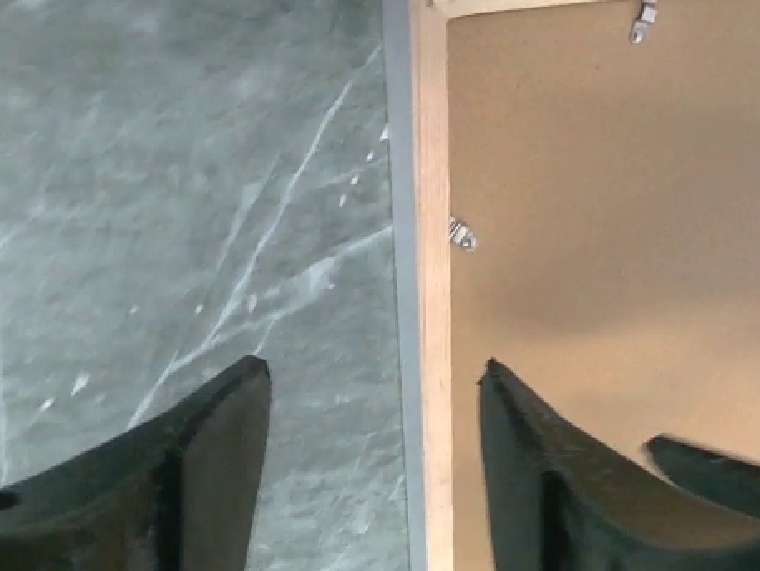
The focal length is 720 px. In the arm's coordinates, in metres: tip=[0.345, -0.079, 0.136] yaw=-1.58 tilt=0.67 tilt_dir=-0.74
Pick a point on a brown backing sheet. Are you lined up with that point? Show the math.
Brown backing sheet: at (674, 165)
Where the gripper would land if lowered vertically: (216, 206)
Gap right in the picture ≈ 0.220 m
Gap up in the picture ≈ -0.006 m, ignoring height (the point only appears above the landing spot because of the viewpoint)
Picture right, in the arm's axes = (cos(yaw), sin(yaw)) = (cos(-1.58), sin(-1.58)) = (-0.009, -1.000)
Picture up, in the arm's axes = (-sin(yaw), cos(yaw)) = (1.000, -0.009)
Move = gap right × picture right + gap up × picture up = 0.220 × (-0.009, -1.000) + (-0.006) × (1.000, -0.009) = (-0.008, -0.220) m
Goal = tip + move = (0.345, -0.079) + (-0.008, -0.220) = (0.337, -0.299) m
Length of the move = √((-0.008)² + (-0.220)²) = 0.220 m
Lined up (within 0.02 m)? 0.220 ≥ 0.02, so no
